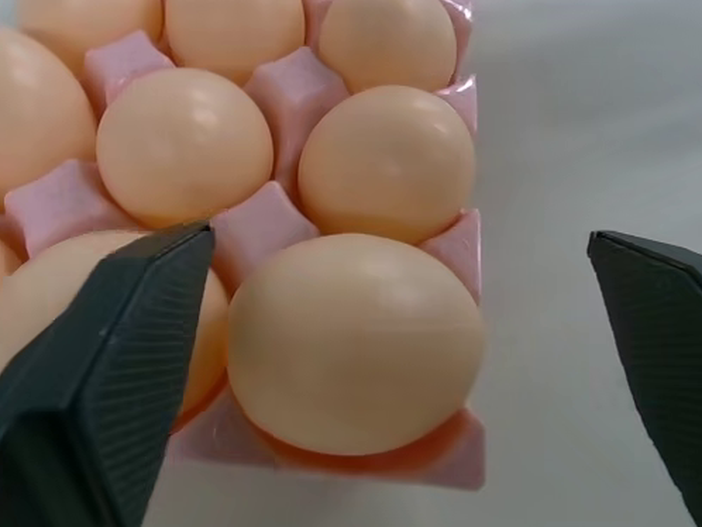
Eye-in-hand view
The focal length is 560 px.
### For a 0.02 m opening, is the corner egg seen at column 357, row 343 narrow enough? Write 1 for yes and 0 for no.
0

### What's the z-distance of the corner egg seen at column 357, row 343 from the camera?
Roughly 0.085 m from the viewpoint.

